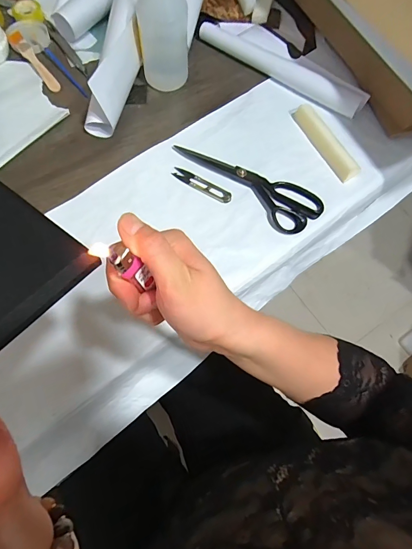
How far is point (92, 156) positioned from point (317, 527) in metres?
0.550

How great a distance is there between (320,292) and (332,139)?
0.780 m

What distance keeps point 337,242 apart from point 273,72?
0.329m

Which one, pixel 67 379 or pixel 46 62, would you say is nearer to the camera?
pixel 67 379

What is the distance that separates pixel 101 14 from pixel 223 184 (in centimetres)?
38.3

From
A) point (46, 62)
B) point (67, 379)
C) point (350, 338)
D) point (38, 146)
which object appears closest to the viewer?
point (67, 379)

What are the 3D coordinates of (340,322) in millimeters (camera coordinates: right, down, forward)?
(484, 174, 1227)

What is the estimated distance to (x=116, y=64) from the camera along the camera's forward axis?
20.13 inches

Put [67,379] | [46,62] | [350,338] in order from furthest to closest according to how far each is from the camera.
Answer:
1. [350,338]
2. [46,62]
3. [67,379]

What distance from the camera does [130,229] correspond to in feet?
0.720

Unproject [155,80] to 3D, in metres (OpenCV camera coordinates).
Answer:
(-0.087, -0.334, 0.588)

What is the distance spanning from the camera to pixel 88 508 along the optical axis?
0.460 meters

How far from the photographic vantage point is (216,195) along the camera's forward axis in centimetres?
52.8

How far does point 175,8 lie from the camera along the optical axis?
493 millimetres

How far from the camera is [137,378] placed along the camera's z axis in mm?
468

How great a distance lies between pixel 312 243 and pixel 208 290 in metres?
0.363

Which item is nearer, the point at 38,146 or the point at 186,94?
the point at 38,146

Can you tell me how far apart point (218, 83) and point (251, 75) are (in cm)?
6.2

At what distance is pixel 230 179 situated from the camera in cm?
53.0

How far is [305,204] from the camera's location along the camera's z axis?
0.519m

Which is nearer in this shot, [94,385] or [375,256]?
[94,385]

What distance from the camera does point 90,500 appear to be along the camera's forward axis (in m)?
0.464

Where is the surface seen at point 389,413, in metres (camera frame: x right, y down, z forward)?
(0.168, 0.127, 0.311)
